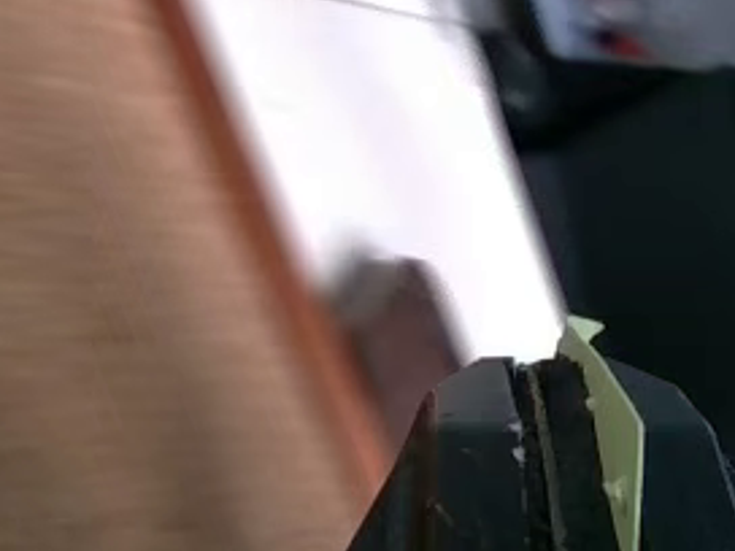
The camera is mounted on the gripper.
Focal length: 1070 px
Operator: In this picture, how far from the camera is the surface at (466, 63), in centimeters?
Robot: 52.4
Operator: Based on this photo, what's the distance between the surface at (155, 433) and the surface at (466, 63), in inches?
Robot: 15.3
